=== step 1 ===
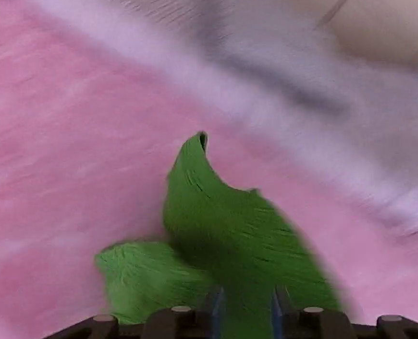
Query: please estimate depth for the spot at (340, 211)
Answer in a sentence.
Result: The spot at (340, 211) lies at roughly 79.5 centimetres from the camera.
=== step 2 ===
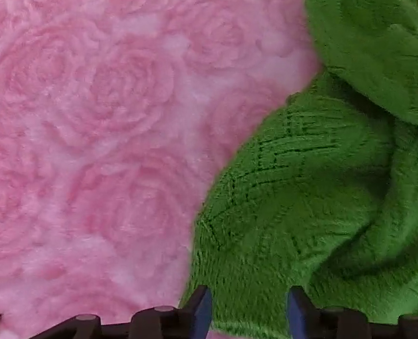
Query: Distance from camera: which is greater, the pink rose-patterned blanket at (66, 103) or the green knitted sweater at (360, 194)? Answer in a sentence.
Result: Of the pink rose-patterned blanket at (66, 103) and the green knitted sweater at (360, 194), the one sitting further away is the pink rose-patterned blanket.
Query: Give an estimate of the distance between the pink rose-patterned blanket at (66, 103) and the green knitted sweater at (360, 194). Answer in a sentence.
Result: The actual distance between the pink rose-patterned blanket at (66, 103) and the green knitted sweater at (360, 194) is close to 26.6 centimetres.
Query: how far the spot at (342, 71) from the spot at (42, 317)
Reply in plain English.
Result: Straight-line distance, the spot at (342, 71) to the spot at (42, 317): 33.5 centimetres.
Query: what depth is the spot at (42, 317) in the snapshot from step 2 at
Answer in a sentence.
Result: The spot at (42, 317) in the snapshot from step 2 sits 23.1 centimetres from the camera.
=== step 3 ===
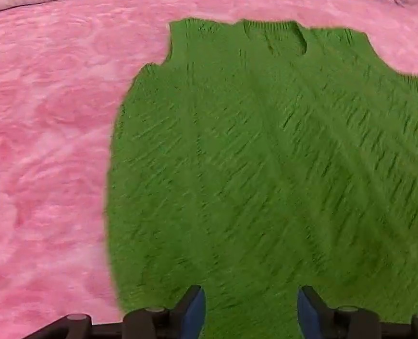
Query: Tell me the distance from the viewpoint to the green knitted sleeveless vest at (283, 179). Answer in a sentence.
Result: Measured from the camera, the green knitted sleeveless vest at (283, 179) is 27.7 centimetres away.
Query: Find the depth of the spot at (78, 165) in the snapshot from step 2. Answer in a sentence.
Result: From the lens, the spot at (78, 165) in the snapshot from step 2 is about 28.6 centimetres away.
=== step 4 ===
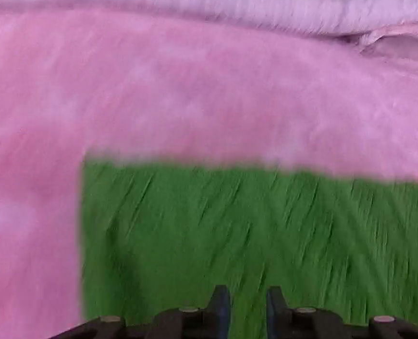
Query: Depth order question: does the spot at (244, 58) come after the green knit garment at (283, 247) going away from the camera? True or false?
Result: True
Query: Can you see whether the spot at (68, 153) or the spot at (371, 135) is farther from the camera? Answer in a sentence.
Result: Between the spot at (371, 135) and the spot at (68, 153), the one that lies farther from the camera is the spot at (371, 135).
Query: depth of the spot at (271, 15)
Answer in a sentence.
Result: In camera coordinates, the spot at (271, 15) has a depth of 76.1 centimetres.
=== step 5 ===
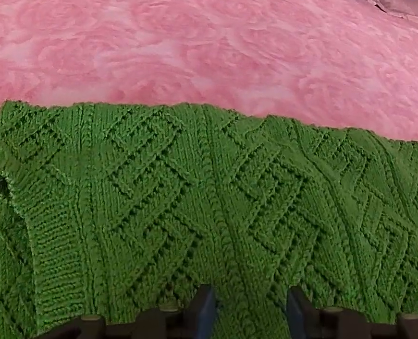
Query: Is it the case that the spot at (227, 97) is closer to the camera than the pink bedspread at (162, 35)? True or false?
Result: True
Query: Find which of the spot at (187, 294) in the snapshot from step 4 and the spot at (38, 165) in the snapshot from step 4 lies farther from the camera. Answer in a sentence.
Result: When the spot at (187, 294) in the snapshot from step 4 and the spot at (38, 165) in the snapshot from step 4 are compared by camera distance, the farther is the spot at (38, 165) in the snapshot from step 4.
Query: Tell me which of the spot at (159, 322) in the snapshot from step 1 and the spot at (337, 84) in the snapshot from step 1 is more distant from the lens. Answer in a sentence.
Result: Checking the spot at (159, 322) in the snapshot from step 1 against the spot at (337, 84) in the snapshot from step 1, the farther from the camera turns out to be the spot at (337, 84) in the snapshot from step 1.
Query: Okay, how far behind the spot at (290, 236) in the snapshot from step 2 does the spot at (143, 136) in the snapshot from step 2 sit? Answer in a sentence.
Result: Relative to the spot at (290, 236) in the snapshot from step 2, the spot at (143, 136) in the snapshot from step 2 is further back by 7.0 centimetres.
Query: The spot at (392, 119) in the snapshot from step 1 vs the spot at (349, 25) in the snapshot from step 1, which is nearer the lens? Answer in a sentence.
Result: Of the two, the spot at (392, 119) in the snapshot from step 1 and the spot at (349, 25) in the snapshot from step 1, the one nearest the camera is the spot at (392, 119) in the snapshot from step 1.
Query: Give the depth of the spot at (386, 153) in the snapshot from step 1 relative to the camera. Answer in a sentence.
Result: The spot at (386, 153) in the snapshot from step 1 lies at roughly 81.1 centimetres from the camera.
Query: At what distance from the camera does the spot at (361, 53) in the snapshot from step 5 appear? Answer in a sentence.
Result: The distance from the camera to the spot at (361, 53) in the snapshot from step 5 comes out to 51.9 centimetres.
